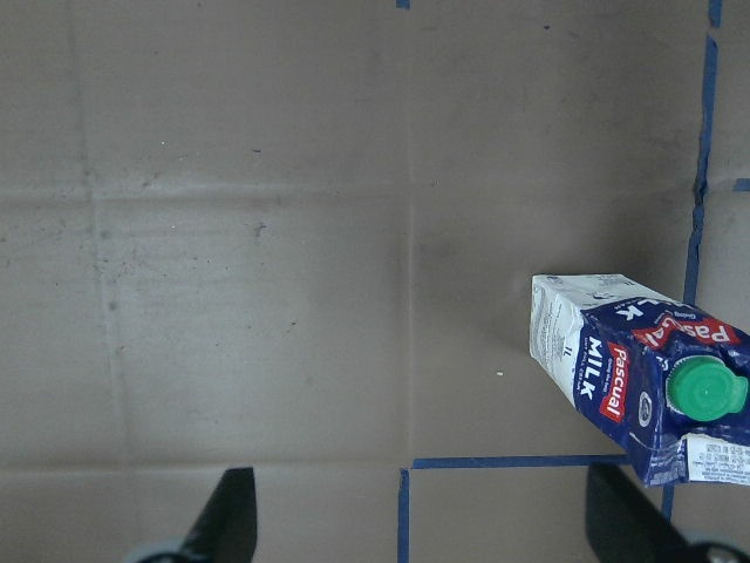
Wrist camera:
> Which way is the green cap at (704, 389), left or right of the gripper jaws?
Easy: right.
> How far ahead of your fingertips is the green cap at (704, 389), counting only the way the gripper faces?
That'd be 106 mm.
